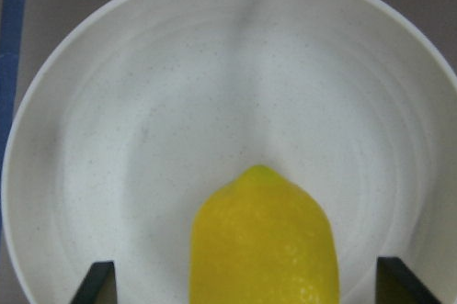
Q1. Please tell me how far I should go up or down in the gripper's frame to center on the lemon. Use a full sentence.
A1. For the arm to point straight at the lemon, its up/down shift in the gripper's own frame is 1.0 cm up.

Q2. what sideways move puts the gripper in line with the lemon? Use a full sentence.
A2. The lateral offset of the lemon from the gripper fingertips is 0.6 cm to the right.

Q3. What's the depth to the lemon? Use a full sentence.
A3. The z-distance from the camera to the lemon is 14.2 cm.

